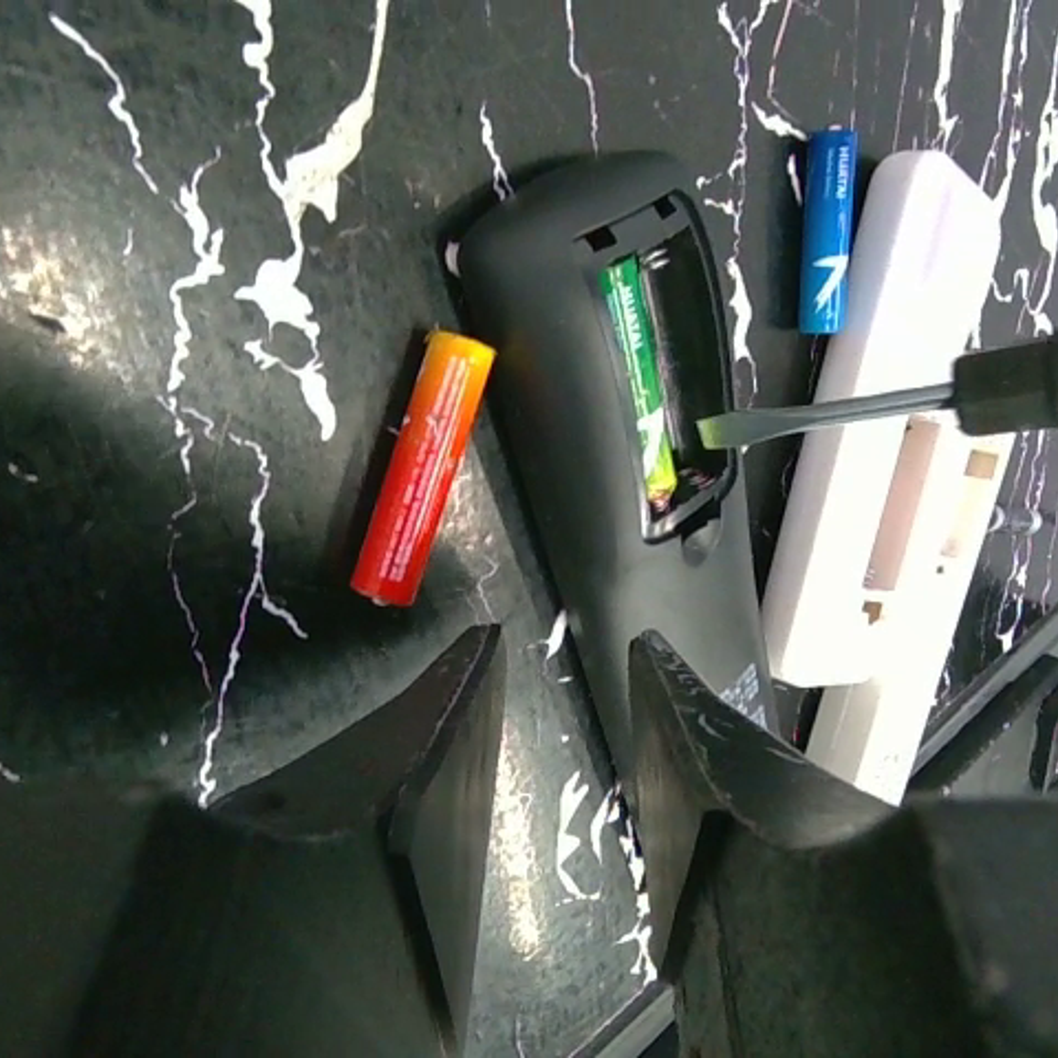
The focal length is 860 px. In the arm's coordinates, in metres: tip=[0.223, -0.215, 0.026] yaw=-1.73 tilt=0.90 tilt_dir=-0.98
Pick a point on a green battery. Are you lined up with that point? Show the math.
Green battery: pixel (635, 364)
Spot straight below the gripper: (497, 617)
Offset right in the image ≈ 0.013 m
Offset up in the image ≈ 0.048 m
Image right, in the arm's axes = (cos(yaw), sin(yaw)) = (cos(-1.73), sin(-1.73)) = (-0.159, -0.987)
Image up, in the arm's axes = (-sin(yaw), cos(yaw)) = (0.987, -0.159)
Move = offset right * image right + offset up * image up = 0.013 * (-0.159, -0.987) + 0.048 * (0.987, -0.159) = (0.045, -0.020) m
New position = tip + move = (0.223, -0.215) + (0.045, -0.020) = (0.268, -0.235) m
Length of the move = sqrt(0.045^2 + (-0.020)^2) = 0.049 m
Lined up (within 0.02 m)? 0.049 >= 0.02, so no
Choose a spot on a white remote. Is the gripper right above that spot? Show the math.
White remote: pixel (902, 486)
Spot straight below the gripper: (497, 617)
Offset right in the image ≈ 0.119 m
Offset up in the image ≈ 0.010 m
Image right, in the arm's axes = (cos(yaw), sin(yaw)) = (cos(-1.73), sin(-1.73)) = (-0.159, -0.987)
Image up, in the arm's axes = (-sin(yaw), cos(yaw)) = (0.987, -0.159)
Move = offset right * image right + offset up * image up = 0.119 * (-0.159, -0.987) + 0.010 * (0.987, -0.159) = (-0.009, -0.119) m
New position = tip + move = (0.223, -0.215) + (-0.009, -0.119) = (0.214, -0.334) m
Length of the move = sqrt((-0.009)^2 + (-0.119)^2) = 0.119 m
Lined up (within 0.02 m)? 0.119 >= 0.02, so no
